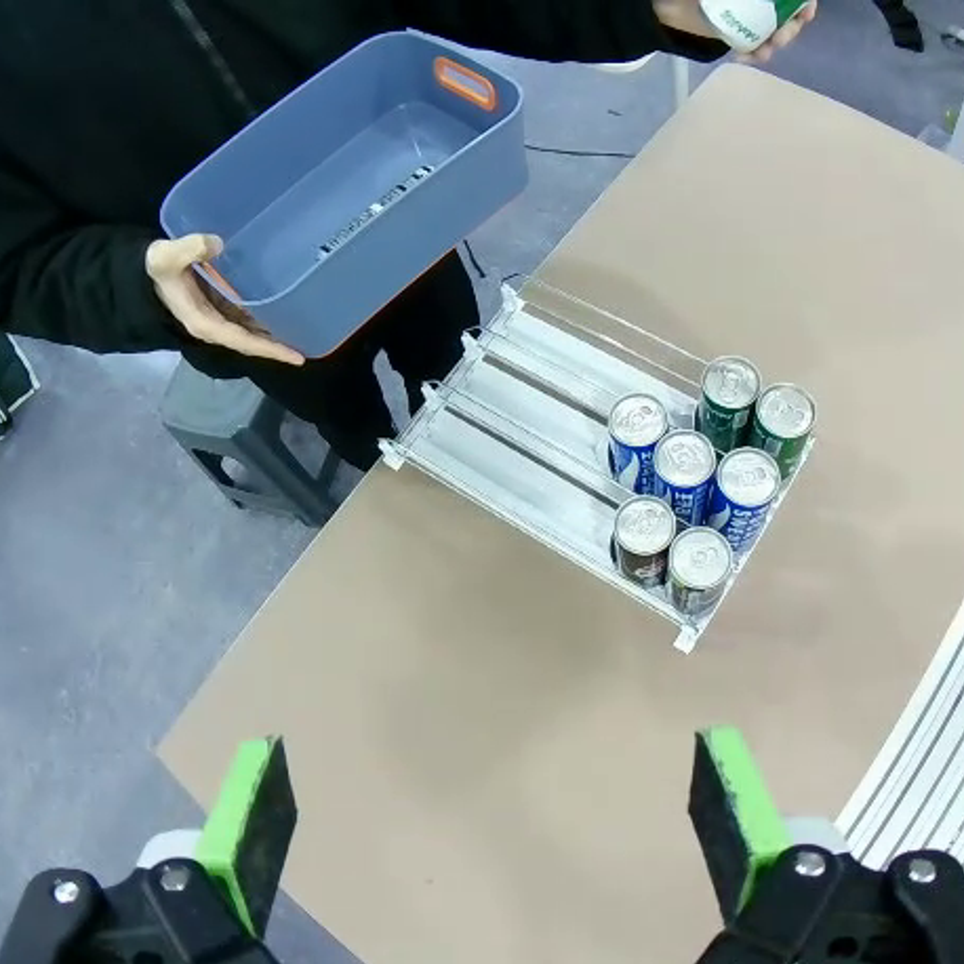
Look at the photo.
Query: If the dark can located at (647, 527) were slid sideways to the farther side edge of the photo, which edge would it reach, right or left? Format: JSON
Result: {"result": "left"}
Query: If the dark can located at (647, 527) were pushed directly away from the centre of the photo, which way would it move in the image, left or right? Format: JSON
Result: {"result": "right"}
